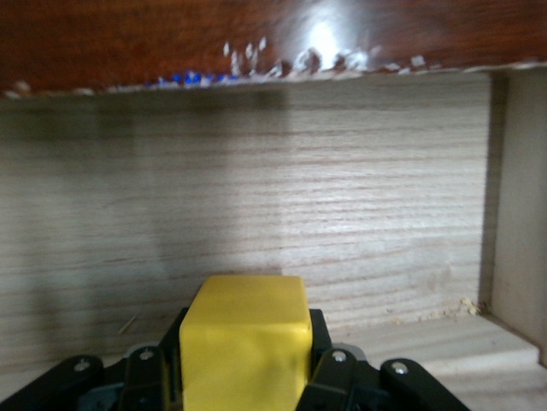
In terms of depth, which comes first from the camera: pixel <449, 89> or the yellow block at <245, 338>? the yellow block at <245, 338>
